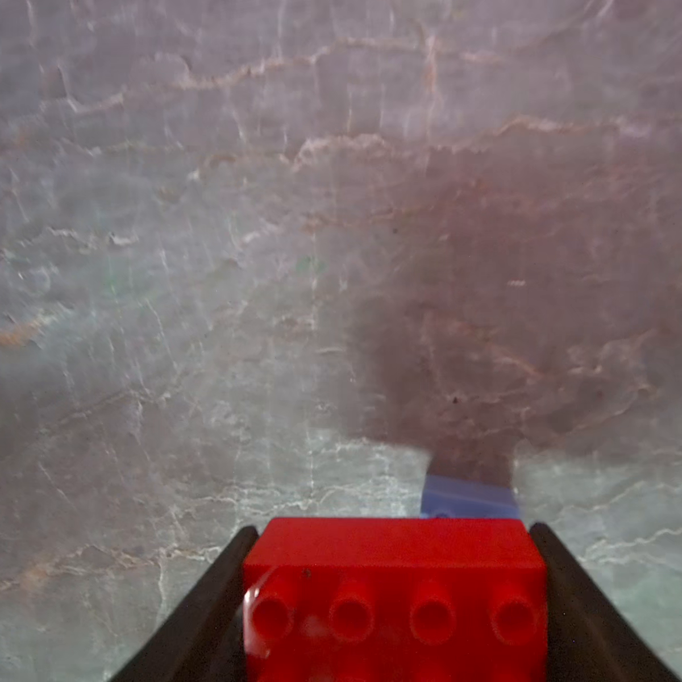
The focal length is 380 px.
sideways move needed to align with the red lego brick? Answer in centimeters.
left: 0.4 cm
